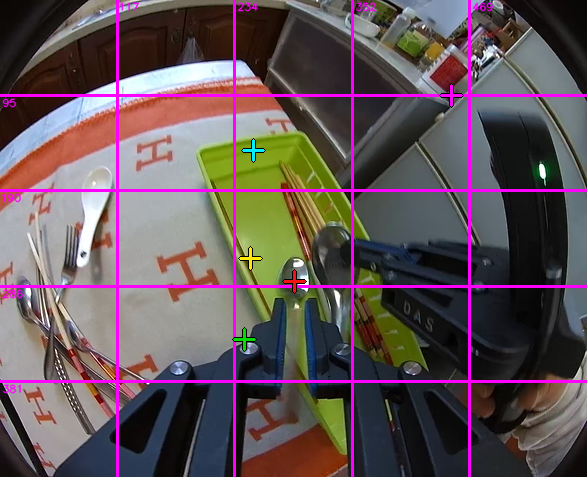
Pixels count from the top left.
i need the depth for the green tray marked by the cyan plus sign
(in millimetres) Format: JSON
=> {"estimate_mm": 215}
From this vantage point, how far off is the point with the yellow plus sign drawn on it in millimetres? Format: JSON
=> {"estimate_mm": 208}
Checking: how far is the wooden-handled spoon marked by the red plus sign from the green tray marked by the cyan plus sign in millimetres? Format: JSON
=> {"estimate_mm": 137}
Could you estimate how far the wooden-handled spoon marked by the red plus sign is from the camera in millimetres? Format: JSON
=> {"estimate_mm": 190}
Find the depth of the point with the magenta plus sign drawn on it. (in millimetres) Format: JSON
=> {"estimate_mm": 390}
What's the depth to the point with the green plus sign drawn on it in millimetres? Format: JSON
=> {"estimate_mm": 183}
